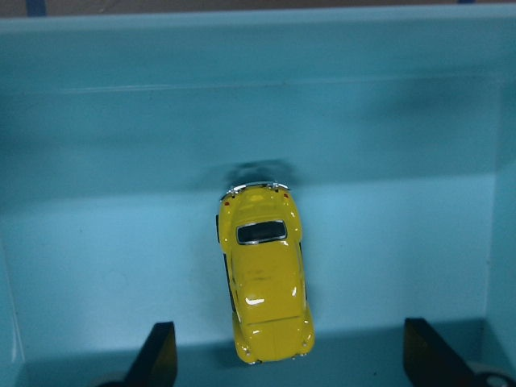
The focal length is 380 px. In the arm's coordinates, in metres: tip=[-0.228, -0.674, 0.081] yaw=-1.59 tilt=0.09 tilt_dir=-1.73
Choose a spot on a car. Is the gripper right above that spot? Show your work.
Car: at (259, 223)
Spot straight below the gripper: (276, 295)
Offset right in the picture: about -0.009 m
Offset up in the picture: about 0.039 m
Picture right, in the arm's axes = (cos(yaw), sin(yaw)) = (cos(-1.59), sin(-1.59)) = (-0.019, -1.000)
Picture up, in the arm's axes = (-sin(yaw), cos(yaw)) = (1.000, -0.019)
Move = offset right * picture right + offset up * picture up = -0.009 * (-0.019, -1.000) + 0.039 * (1.000, -0.019) = (0.039, 0.008) m
Goal = tip + move = (-0.228, -0.674) + (0.039, 0.008) = (-0.189, -0.666) m
Length of the move = sqrt(0.039^2 + 0.008^2) = 0.040 m
Lined up (within 0.02 m)? 0.040 >= 0.02, so no
